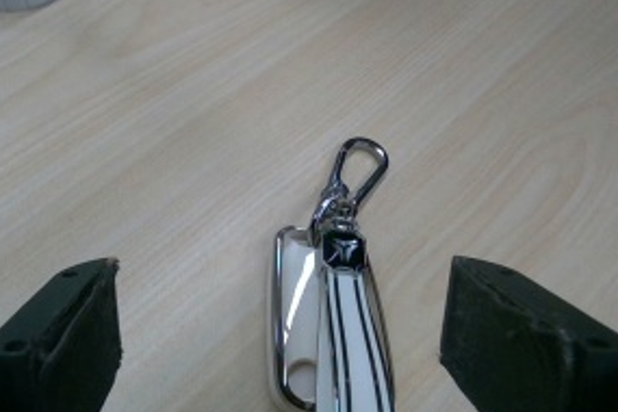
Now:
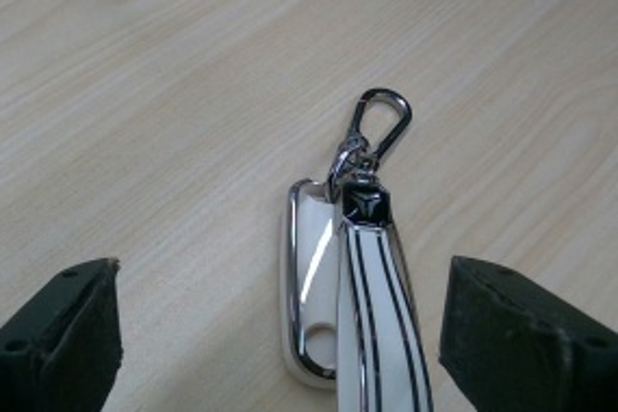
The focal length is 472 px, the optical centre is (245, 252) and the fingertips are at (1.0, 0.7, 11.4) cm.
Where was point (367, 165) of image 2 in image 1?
[346, 211]
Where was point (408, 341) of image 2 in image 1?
[377, 378]
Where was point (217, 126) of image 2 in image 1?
[210, 173]
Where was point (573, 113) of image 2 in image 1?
[537, 160]
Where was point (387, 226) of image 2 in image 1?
[363, 270]
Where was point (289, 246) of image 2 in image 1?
[274, 286]
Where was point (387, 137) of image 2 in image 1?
[365, 184]
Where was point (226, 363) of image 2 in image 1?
[217, 395]
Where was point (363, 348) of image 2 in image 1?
[337, 382]
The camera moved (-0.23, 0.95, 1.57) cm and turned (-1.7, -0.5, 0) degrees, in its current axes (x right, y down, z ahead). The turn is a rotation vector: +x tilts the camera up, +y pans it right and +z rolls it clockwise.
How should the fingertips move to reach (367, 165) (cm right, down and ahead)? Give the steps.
Same point in image 1: (346, 211)
Lens distortion: small
Corrected for the turn = (346, 211) rotated by (1.7, 0.5, 0) degrees = (351, 197)
Disparity in y = 197 - 165 = 32 px
Pixels from centre = 197 - 252 = -55 px
Depth = (focal length * move down - pixels from centre * move ahead) / disparity = (472 * 0.95 - (-55) * 1.57) / 32 = (448.4 - (-86.35)) / 32 = 534.75 / 32 = 16.7 cm
Right of the camera = (x - centre x) * depth / focal length = (367 - 245) * 16.7 / 472 = 4.3 cm
Down from the camera = (y - centre y) * depth / focal length = (165 - 252) * 16.7 / 472 = -3.1 cm
Offset = (right, down, depth) - fingertips = (4.3, -3.1, 16.7) - (1.0, 0.7, 11.4) = (3.3, -3.8, 5.3) cm
Would closing now pinch that exact spot? no
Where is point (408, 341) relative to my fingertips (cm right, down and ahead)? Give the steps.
Same point in image 1: (377, 378)
Lens distortion: small
Corrected for the turn = (377, 378) rotated by (1.7, 0.5, 0) degrees = (380, 363)
Disparity in x = 380 - 408 = -28 px
Pixels from centre = 380 - 245 = 135 px
Depth = (focal length * move right - pixels from centre * move ahead) / disparity = (472 * (-0.23) - 135 * 1.57) / (-28) = (-108.56 - 211.95) / (-28) = -320.51 / (-28) = 11.4 cm
Right of the camera = (x - centre x) * depth / focal length = (408 - 245) * 11.4 / 472 = 3.9 cm
Down from the camera = (y - centre y) * depth / focal length = (341 - 252) * 11.4 / 472 = 2.1 cm
Offset = (right, down, depth) - fingertips = (3.9, 2.1, 11.4) - (1.0, 0.7, 11.4) = (2.9, 1.4, 0.0) cm
Would closing now pinch that exact spot? maybe
